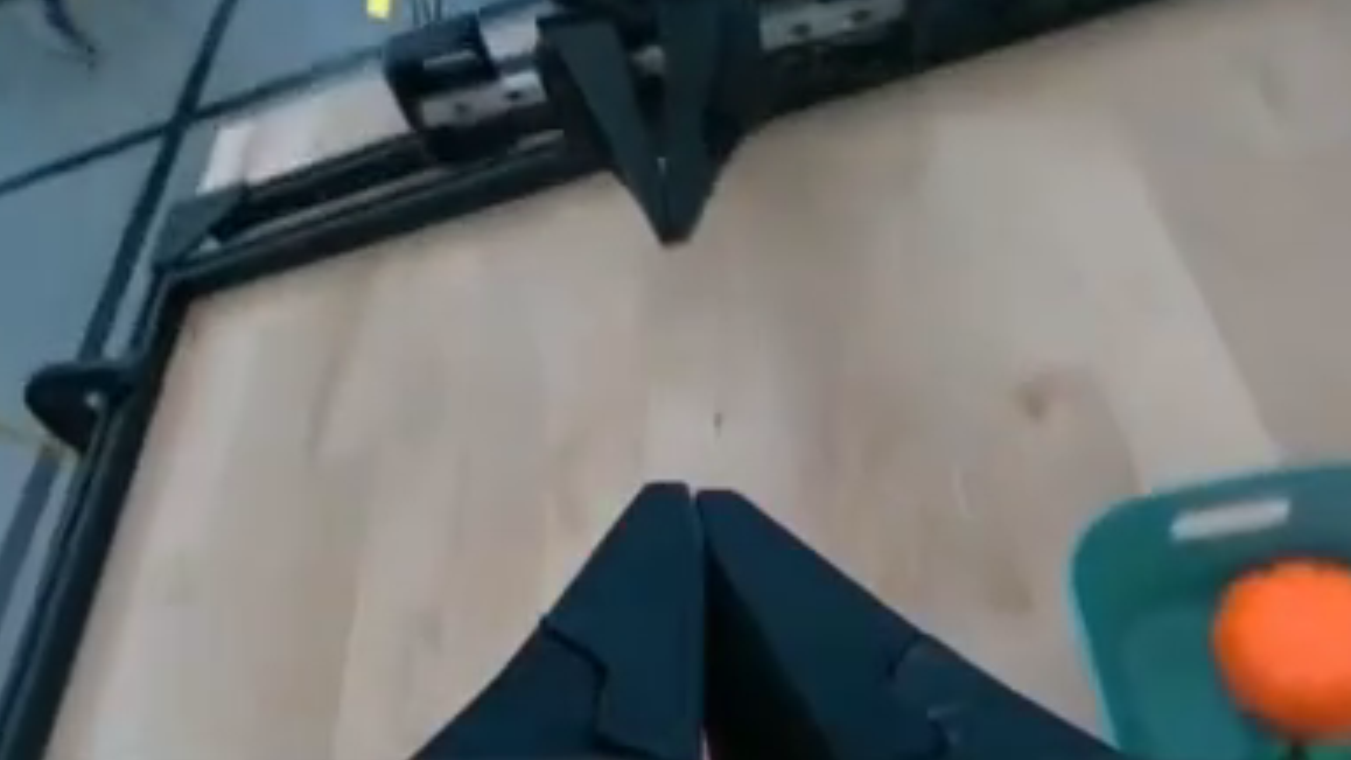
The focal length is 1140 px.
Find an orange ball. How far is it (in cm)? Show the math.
Pixel: (1317, 653)
Opposite edges: (1317, 562), (1317, 740)
Span in pixels = 740 − 562 = 178 px
True span ≈ 5.1 cm
Distance = focal length × true span ÷ span in pixels = 1140 × 5.1 ÷ 178 = 32.7 cm
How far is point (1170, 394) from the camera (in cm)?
42.5
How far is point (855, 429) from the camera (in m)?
0.47
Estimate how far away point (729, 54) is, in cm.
36.2
